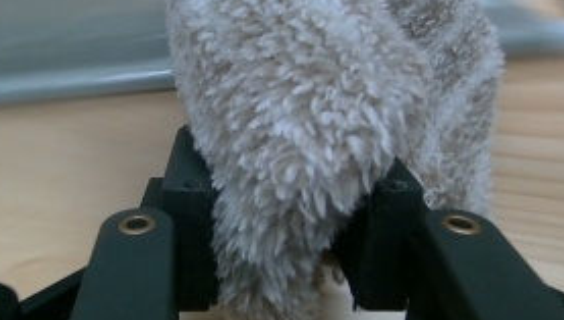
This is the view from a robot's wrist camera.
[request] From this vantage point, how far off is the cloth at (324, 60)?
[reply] Its depth is about 7.8 centimeters.
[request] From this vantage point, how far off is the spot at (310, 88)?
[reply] Its depth is about 7.6 centimeters.
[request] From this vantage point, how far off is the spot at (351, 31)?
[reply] Its depth is about 8.1 centimeters.
